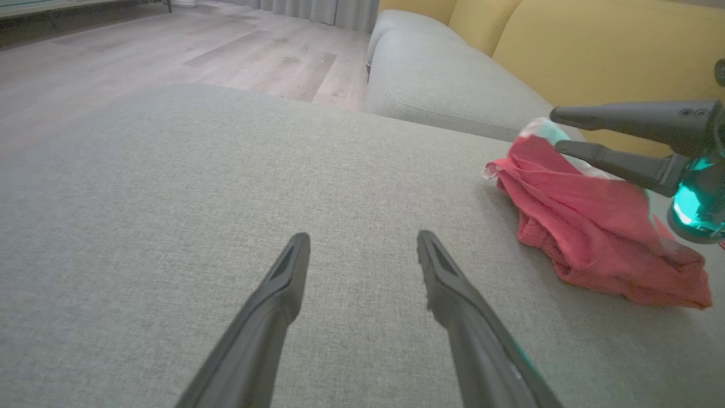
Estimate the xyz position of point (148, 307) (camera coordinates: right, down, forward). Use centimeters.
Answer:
(-12.8, 5.4, 16.1)

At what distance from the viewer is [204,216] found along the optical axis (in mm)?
213

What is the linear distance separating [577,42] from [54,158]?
127.2 cm

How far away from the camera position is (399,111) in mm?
642

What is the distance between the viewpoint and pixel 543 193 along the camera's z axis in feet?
0.77

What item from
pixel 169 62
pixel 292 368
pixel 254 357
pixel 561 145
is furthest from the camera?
pixel 169 62

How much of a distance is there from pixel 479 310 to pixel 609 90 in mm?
970

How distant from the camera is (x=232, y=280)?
0.18 meters

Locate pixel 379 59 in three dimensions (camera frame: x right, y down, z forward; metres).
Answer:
(0.064, -0.601, 1.055)

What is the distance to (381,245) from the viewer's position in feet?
0.72

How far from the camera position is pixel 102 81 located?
3.809ft

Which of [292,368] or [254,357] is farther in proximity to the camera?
[292,368]

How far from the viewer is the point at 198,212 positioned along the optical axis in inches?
8.42

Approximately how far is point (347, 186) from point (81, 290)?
203 mm

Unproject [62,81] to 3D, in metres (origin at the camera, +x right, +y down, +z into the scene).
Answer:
(-1.277, -0.573, 1.098)

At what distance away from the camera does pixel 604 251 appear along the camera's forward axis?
0.20 metres

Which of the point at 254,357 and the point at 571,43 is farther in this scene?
the point at 571,43

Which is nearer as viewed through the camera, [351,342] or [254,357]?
[254,357]

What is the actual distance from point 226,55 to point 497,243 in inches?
79.54

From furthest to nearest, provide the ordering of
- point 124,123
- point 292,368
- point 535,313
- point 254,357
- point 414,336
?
point 124,123, point 535,313, point 414,336, point 292,368, point 254,357

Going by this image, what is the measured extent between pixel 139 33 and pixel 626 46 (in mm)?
2493

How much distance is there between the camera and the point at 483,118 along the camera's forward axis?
0.64 meters

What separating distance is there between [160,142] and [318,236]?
0.20m
